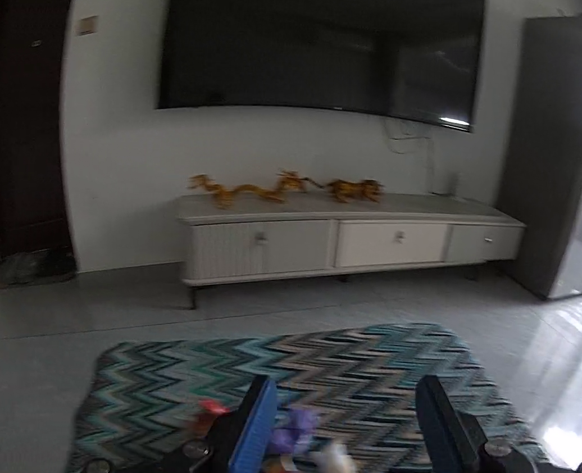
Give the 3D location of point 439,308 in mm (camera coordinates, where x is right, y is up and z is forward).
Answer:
(681, -322, 1465)

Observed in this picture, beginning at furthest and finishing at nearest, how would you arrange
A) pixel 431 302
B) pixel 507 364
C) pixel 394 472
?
pixel 431 302 > pixel 507 364 > pixel 394 472

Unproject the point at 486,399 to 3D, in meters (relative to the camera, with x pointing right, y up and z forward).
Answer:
(0.271, -0.224, 0.388)

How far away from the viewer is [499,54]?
157.9cm

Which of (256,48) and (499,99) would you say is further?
(499,99)

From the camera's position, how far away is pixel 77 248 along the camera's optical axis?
58.08 inches

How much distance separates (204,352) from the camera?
0.48 meters

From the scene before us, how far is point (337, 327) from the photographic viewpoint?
51.34 inches

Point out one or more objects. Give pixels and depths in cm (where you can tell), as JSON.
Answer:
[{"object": "white TV cabinet", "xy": [346, 242], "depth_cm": 147.1}, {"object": "grey cupboard", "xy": [559, 161], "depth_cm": 143.0}, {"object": "purple wrapper", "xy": [298, 422], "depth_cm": 33.4}, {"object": "teal zigzag cloth", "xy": [363, 363], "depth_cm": 46.8}, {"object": "dark door", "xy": [26, 127]}, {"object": "wall TV", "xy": [318, 32], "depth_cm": 132.1}]

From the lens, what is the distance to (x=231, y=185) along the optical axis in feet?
5.03

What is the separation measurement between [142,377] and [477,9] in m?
2.09

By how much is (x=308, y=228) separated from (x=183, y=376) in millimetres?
1018

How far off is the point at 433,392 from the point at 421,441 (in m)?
0.33

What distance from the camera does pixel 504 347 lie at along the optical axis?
1.19 m

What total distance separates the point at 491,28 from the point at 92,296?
8.368 ft

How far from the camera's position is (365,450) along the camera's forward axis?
327mm

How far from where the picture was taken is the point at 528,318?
140.4 cm

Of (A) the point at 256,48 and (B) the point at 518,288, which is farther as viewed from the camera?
(B) the point at 518,288
